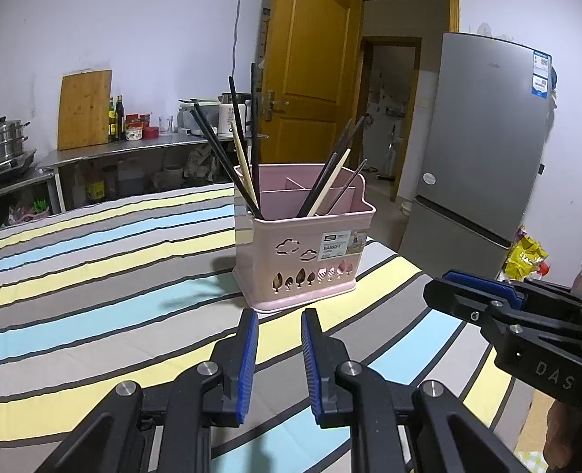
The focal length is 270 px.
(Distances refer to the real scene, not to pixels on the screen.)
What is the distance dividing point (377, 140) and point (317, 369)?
13.636ft

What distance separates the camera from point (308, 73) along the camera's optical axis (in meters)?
1.517

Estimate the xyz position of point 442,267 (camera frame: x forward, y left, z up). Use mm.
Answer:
(1053, -670, -132)

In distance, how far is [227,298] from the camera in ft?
0.985

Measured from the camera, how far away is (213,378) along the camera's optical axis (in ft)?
0.236

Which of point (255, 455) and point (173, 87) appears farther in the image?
point (173, 87)

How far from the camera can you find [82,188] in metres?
1.125

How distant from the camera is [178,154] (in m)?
1.509

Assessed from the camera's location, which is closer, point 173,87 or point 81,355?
point 81,355

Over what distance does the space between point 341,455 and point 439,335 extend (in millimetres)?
191

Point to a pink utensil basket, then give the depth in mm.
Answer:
(302, 254), 278 mm

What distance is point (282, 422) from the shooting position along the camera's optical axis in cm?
17.5

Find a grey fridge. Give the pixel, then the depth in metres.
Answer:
[488,149], 0.787 metres

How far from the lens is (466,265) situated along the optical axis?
3.131 ft

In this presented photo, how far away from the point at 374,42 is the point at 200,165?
2.777 meters

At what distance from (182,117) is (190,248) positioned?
1.380 m

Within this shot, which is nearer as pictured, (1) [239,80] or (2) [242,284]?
(2) [242,284]

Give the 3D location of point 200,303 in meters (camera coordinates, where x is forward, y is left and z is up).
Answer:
(0.285, 0.101, -0.075)

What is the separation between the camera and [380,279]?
361 mm
